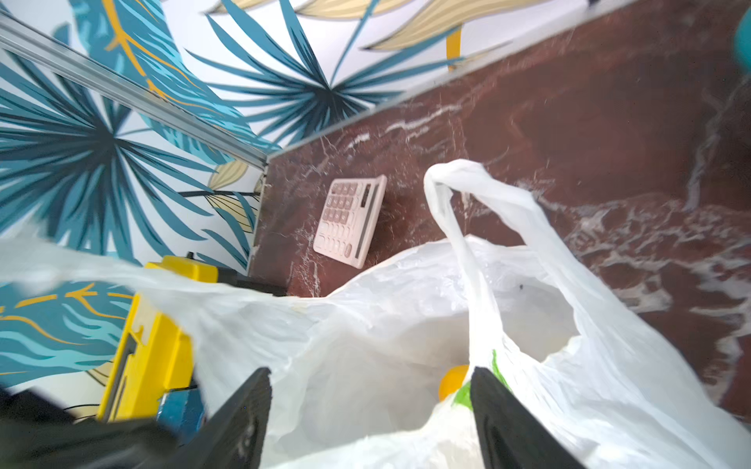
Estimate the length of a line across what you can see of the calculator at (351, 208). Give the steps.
Actual size ≈ 11.8 cm
Opposite edges: (336, 259), (361, 178)
Apparent size = √((361 - 336)² + (259 - 178)²) = 85 px
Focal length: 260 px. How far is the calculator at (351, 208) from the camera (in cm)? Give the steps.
Distance from the camera = focal length × actual size / apparent size = 260 × 11.8 / 85 = 36.1 cm
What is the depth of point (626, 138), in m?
0.236
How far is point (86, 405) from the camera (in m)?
0.428
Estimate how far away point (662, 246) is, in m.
0.207
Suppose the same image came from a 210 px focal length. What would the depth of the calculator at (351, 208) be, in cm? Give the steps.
Distance from the camera = focal length × actual size / apparent size = 210 × 11.8 / 85 = 29.2 cm
